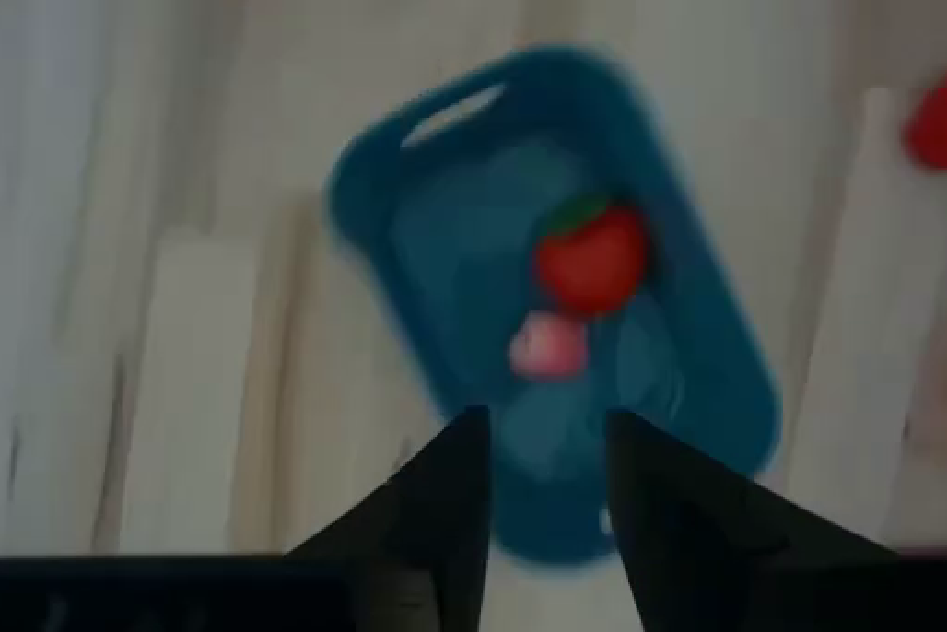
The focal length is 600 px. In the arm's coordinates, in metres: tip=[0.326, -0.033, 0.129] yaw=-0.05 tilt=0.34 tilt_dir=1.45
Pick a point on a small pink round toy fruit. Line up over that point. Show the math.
Small pink round toy fruit: pixel (548, 349)
Where the gripper would land: (511, 382)
Offset right in the image ≈ 0.012 m
Offset up in the image ≈ 0.014 m
Image right, in the arm's axes = (cos(yaw), sin(yaw)) = (cos(-0.05), sin(-0.05)) = (0.999, -0.050)
Image up, in the arm's axes = (-sin(yaw), cos(yaw)) = (0.050, 0.999)
Move = offset right · image right + offset up · image up = 0.012 · (0.999, -0.050) + 0.014 · (0.050, 0.999) = (0.013, 0.013) m
New position = tip + move = (0.326, -0.033) + (0.013, 0.013) = (0.339, -0.020) m
Distance to move = √(0.013² + 0.013²) = 0.018 m
Lined up to begin with (within 0.02 m)? 0.018 < 0.02, so yes
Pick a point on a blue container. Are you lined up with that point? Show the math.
Blue container: pixel (444, 196)
Where the gripper would land: (511, 382)
Offset right in the image ≈ -0.026 m
Offset up in the image ≈ 0.074 m
Image right, in the arm's axes = (cos(yaw), sin(yaw)) = (cos(-0.05), sin(-0.05)) = (0.999, -0.050)
Image up, in the arm's axes = (-sin(yaw), cos(yaw)) = (0.050, 0.999)
Move = offset right · image right + offset up · image up = -0.026 · (0.999, -0.050) + 0.074 · (0.050, 0.999) = (-0.022, 0.075) m
New position = tip + move = (0.326, -0.033) + (-0.022, 0.075) = (0.304, 0.042) m
Distance to move = √((-0.022)² + 0.075²) = 0.078 m
Lined up (within 0.02 m)? 0.078 ≥ 0.02, so no
